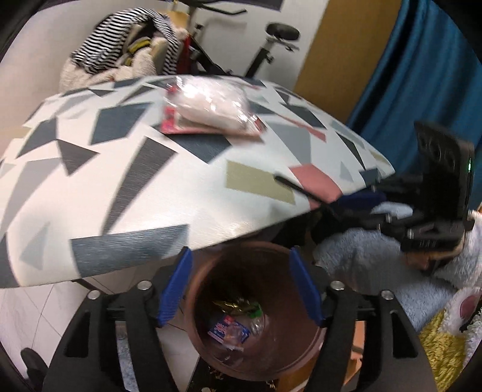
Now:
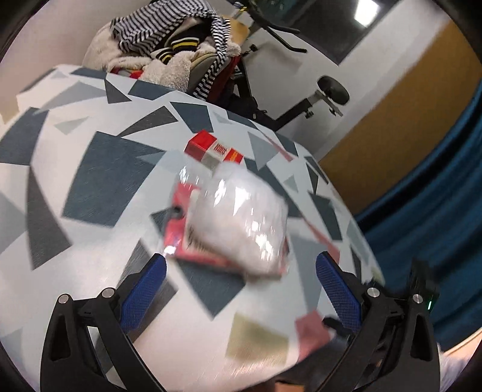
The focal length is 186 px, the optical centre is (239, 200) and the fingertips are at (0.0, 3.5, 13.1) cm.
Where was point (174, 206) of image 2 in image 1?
[165, 117]
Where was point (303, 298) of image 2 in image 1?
[292, 154]
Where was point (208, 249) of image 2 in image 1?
[194, 124]
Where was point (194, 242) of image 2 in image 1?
[183, 125]
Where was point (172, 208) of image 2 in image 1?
[163, 118]
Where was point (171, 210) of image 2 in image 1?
[163, 118]
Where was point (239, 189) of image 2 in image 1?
[203, 86]
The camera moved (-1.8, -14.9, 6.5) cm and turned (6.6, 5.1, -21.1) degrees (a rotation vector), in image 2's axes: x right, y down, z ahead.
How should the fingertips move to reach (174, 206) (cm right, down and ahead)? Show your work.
In image 1: (165, 117)
Lens distortion: too large to triangulate
Depth by eye ≈ 19.5 cm
Right of the camera ≈ -7.1 cm
Down from the camera ≈ 0.7 cm
From the fingertips = (right, down, depth) - fingertips = (-7.1, 0.7, 19.5) - (0.0, 3.5, 13.1) = (-7.1, -2.8, 6.4) cm
Between the fingers? no
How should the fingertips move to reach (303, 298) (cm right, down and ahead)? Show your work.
In image 1: (292, 154)
Lens distortion: too large to triangulate
Depth by eye ≈ 22.8 cm
Right of the camera ≈ 9.2 cm
Down from the camera ≈ 14.0 cm
From the fingertips = (right, down, depth) - fingertips = (9.2, 14.0, 22.8) - (0.0, 3.5, 13.1) = (9.2, 10.5, 9.7) cm
Between the fingers? no
